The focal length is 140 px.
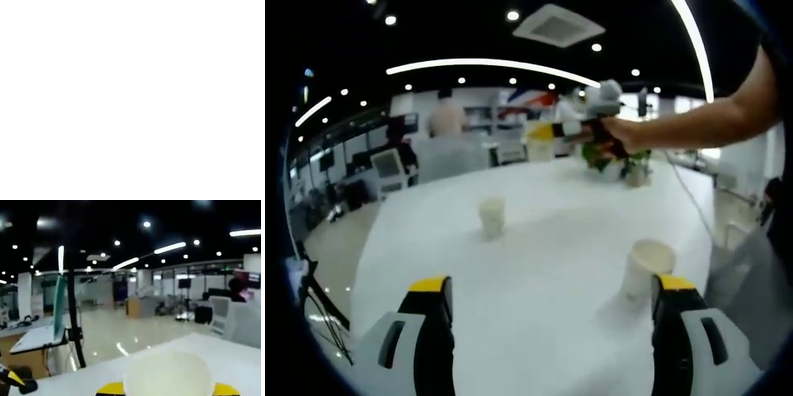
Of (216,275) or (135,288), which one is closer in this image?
(216,275)

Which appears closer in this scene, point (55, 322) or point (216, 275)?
point (55, 322)

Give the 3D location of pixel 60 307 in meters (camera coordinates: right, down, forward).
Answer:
(-0.321, 0.030, 0.582)

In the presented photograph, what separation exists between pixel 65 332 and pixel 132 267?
18.972 ft

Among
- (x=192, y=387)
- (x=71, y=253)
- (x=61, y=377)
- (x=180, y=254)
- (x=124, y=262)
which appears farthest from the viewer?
(x=124, y=262)

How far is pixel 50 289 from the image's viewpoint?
235.83 inches

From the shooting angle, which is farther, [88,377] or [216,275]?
[216,275]

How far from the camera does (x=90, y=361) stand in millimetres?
2308

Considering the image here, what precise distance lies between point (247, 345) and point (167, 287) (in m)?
5.418

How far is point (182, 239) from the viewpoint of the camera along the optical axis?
395.4 centimetres

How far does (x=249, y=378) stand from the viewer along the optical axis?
0.308 metres

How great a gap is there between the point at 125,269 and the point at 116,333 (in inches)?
129.63

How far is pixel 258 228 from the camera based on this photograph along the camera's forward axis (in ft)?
6.278

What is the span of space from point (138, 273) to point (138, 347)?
3.935 metres

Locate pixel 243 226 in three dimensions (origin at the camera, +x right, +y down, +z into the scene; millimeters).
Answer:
(2534, -1946, 2316)

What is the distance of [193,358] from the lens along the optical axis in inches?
3.41

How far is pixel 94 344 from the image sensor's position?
3.051m

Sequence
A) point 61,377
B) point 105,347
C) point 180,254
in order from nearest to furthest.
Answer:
point 61,377
point 105,347
point 180,254

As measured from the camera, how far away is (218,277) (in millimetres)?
4711

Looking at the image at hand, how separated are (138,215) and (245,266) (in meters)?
3.805

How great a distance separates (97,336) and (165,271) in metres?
3.911

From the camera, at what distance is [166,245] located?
462.3 cm

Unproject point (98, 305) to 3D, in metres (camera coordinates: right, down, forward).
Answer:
(-1.463, 0.313, 6.396)
